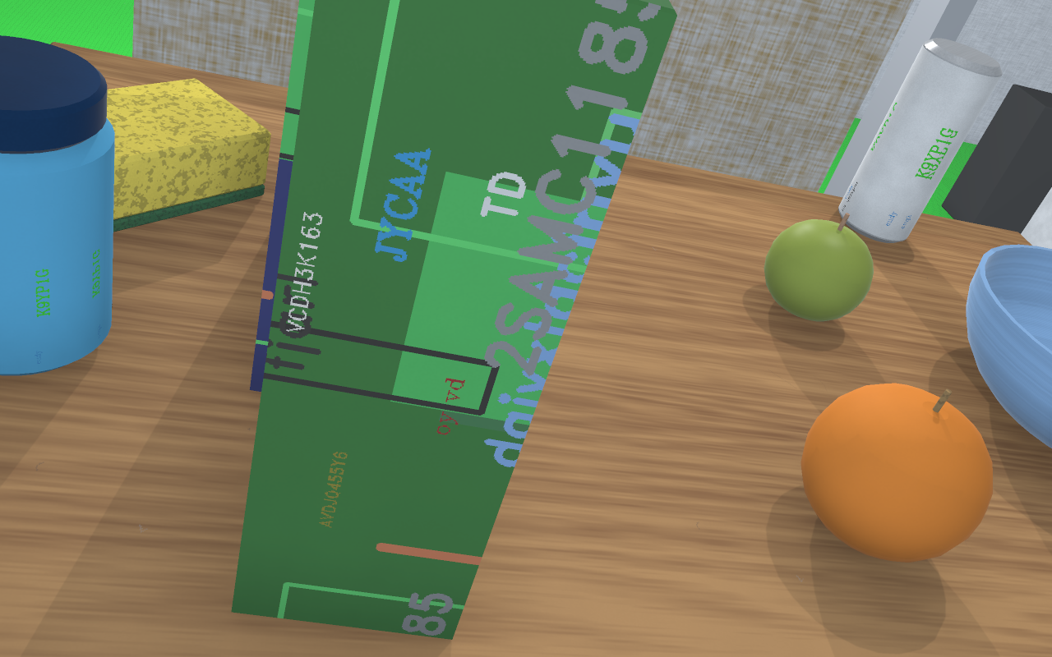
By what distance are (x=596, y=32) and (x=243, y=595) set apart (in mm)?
199

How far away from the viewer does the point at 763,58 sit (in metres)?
0.97

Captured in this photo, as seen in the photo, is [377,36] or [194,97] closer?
[377,36]

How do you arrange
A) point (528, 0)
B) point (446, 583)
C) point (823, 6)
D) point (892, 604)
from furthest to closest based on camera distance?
point (823, 6)
point (892, 604)
point (446, 583)
point (528, 0)

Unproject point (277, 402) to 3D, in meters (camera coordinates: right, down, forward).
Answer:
(-0.064, 0.019, 0.241)

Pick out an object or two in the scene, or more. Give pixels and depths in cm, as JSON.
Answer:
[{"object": "can", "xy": [919, 139], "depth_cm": 61.9}]

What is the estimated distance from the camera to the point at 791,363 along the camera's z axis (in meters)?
0.50

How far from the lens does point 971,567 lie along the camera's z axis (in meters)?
0.40

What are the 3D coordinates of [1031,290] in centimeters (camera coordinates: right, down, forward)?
(30.7, -2.3, 56.6)

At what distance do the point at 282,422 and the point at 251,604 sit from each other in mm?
77

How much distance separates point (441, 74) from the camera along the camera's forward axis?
19.2cm

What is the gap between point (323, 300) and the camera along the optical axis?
224 mm

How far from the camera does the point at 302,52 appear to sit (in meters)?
0.29

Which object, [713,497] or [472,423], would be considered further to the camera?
[713,497]

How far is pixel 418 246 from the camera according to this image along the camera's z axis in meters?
0.22

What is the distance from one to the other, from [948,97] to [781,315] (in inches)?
7.81

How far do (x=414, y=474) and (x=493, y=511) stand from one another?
2.7 centimetres

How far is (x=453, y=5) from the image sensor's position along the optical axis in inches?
7.24
